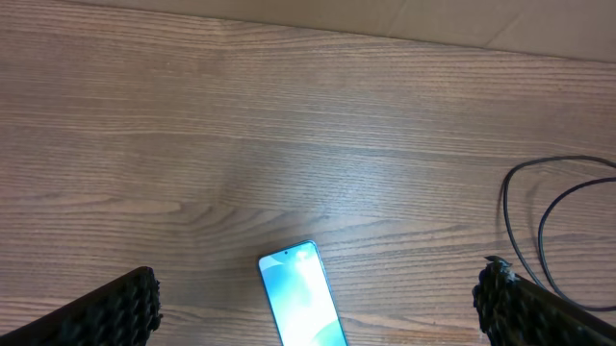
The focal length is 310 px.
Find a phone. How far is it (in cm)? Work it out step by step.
Location: (292, 269)
Endpoints: (271, 310), (330, 291)
Span in pixels = sqrt((330 - 271)^2 + (310 - 291)^2) = 62 px
Actual span: about 7.5 cm
Distance = focal length * actual span / span in pixels = 310 * 7.5 / 62 = 37.5 cm
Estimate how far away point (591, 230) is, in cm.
43.4
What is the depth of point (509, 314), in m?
0.081
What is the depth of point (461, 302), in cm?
40.4
